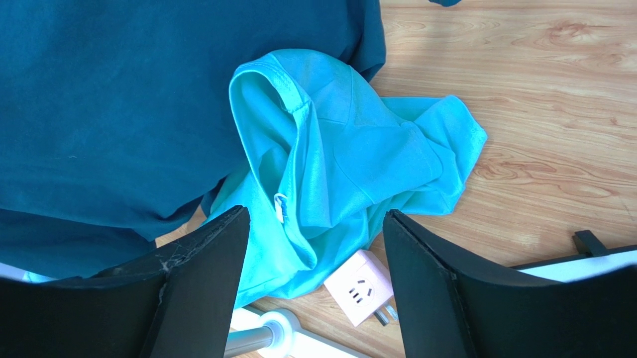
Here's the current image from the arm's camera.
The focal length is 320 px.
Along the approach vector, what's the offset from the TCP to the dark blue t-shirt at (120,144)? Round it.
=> approx. 10 centimeters
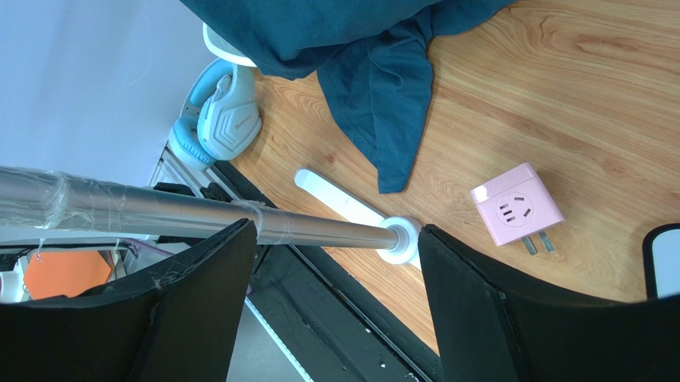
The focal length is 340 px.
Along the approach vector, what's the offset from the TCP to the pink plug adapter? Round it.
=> approx. 10 centimeters
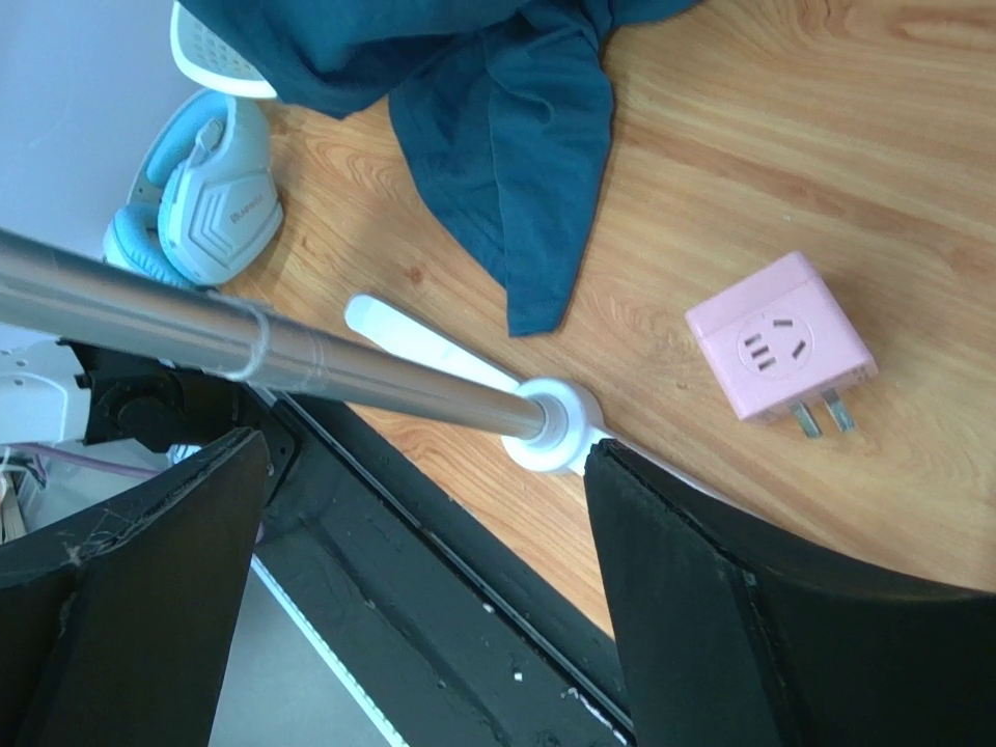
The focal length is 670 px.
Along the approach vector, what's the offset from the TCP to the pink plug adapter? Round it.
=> approx. 12 centimeters
